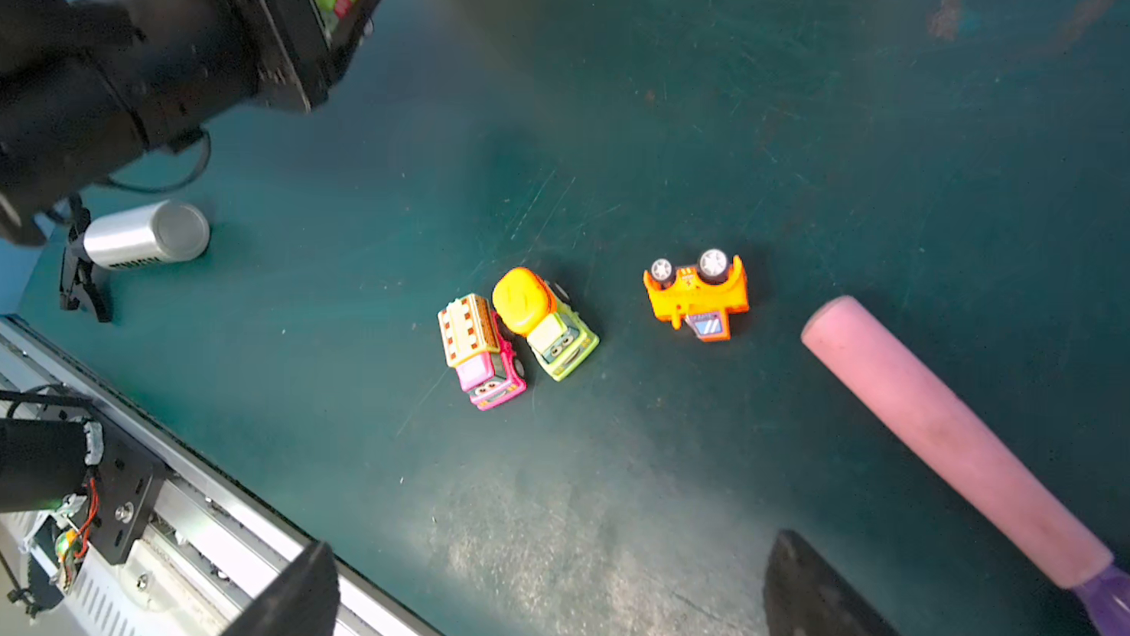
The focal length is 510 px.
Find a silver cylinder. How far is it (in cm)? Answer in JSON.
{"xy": [159, 233], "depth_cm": 40.7}
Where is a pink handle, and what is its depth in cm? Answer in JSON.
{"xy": [919, 409], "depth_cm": 18.1}
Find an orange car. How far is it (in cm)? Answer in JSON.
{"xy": [699, 294], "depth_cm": 22.4}
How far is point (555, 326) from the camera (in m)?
0.25
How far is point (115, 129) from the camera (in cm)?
18.4
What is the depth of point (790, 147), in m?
0.25
